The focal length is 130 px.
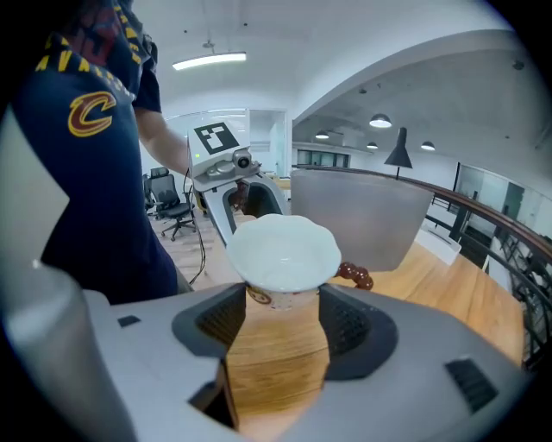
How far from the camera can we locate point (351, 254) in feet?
0.95

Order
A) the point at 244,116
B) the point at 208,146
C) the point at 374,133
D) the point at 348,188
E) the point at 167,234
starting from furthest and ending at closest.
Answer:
the point at 374,133, the point at 244,116, the point at 167,234, the point at 348,188, the point at 208,146

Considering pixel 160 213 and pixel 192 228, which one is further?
pixel 192 228

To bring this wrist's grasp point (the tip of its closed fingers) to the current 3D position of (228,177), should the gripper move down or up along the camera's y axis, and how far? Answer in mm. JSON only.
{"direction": "up", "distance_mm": 114}

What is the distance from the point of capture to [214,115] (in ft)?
7.69

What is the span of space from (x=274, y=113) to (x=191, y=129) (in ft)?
12.05

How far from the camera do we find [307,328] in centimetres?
19.8

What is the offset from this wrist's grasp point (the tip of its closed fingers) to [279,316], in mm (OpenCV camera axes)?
(2, 141, 117)

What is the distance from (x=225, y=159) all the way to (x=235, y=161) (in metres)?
0.02

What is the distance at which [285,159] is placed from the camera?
3.17 meters

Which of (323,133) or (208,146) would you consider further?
(323,133)

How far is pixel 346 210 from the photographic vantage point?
0.799 ft

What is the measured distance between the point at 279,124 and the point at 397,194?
394.0 centimetres

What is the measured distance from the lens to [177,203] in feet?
6.34

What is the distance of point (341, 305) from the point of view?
0.246 feet

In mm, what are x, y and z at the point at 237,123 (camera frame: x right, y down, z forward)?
(-1026, -2240, 2563)

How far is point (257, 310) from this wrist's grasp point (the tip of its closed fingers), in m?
0.19

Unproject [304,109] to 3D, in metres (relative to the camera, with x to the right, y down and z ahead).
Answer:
(0.475, -2.308, 2.222)

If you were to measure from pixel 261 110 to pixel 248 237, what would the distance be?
365.6cm

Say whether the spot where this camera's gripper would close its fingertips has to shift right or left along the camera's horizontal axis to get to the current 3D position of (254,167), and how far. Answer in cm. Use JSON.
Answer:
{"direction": "left", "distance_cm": 3.6}

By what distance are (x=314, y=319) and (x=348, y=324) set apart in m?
0.20

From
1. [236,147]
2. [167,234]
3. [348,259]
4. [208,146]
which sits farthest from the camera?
[167,234]

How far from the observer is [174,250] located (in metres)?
1.50

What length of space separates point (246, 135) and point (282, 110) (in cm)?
108.7

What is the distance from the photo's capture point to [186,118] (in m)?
2.18

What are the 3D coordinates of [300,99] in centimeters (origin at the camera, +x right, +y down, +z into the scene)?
(43.3, -269.3, 229.6)

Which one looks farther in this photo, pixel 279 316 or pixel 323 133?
pixel 323 133
